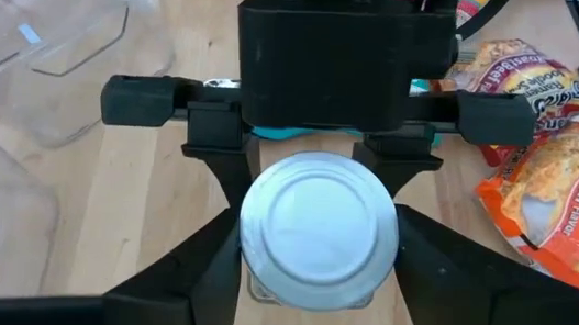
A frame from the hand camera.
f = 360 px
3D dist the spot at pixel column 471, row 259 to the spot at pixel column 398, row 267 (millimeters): 28
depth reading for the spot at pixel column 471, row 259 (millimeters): 71
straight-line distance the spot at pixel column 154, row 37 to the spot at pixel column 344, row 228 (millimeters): 305
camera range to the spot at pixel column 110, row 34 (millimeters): 265
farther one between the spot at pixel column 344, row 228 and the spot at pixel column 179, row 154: spot at pixel column 179, row 154
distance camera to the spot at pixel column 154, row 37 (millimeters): 325
